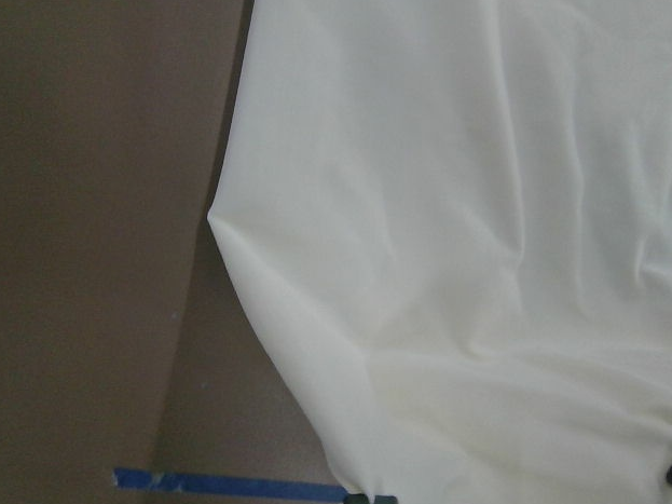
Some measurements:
Question: How far into the scene is pixel x=600, y=52, counting from the camera (centimeters)? Use a full sentence.
Answer: From the lens, pixel x=600, y=52 is about 33.9 centimeters away.

Question: Estimate depth: pixel x=425, y=172. (in centimeters) Use a full sentence.
Answer: The distance between the lens and pixel x=425, y=172 is 30.2 centimeters.

Question: From this vantage point, how far off is pixel x=396, y=282 (centimeters)? Use a full sentence.
Answer: From the lens, pixel x=396, y=282 is about 29.4 centimeters away.

